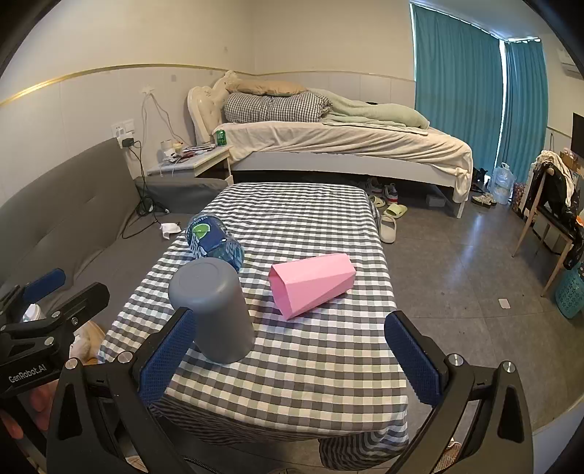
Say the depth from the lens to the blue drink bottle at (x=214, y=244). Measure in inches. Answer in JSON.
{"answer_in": 11.7}
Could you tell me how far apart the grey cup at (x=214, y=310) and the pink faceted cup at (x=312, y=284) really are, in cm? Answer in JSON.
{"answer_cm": 11.5}
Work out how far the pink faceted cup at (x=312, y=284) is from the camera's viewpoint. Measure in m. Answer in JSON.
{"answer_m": 0.247}
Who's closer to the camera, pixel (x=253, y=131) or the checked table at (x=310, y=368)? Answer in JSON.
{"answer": "checked table at (x=310, y=368)"}
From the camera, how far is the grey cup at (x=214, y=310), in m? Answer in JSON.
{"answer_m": 0.173}
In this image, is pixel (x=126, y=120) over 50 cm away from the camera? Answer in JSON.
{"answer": true}
